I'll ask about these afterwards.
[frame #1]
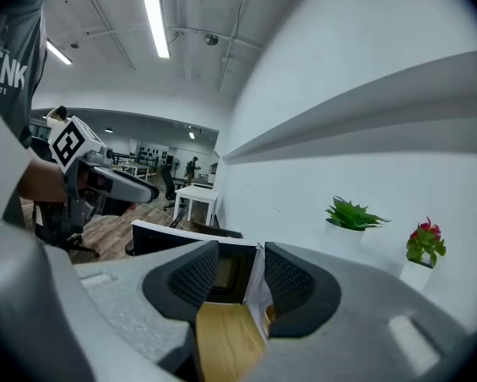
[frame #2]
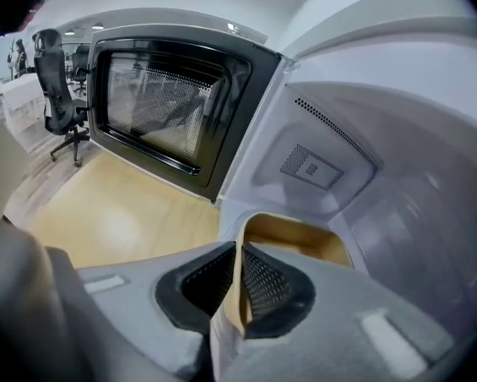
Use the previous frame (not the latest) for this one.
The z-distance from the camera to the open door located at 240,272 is 1 foot.
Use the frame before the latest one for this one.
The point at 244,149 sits 5 feet from the camera.
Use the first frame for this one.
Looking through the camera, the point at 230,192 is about 7 feet away.
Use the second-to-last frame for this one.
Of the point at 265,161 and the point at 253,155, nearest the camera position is the point at 265,161.
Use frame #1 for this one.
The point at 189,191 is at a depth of 7 feet.
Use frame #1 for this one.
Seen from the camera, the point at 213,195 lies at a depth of 7 feet.
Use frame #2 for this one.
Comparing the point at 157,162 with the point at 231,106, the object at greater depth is the point at 157,162.
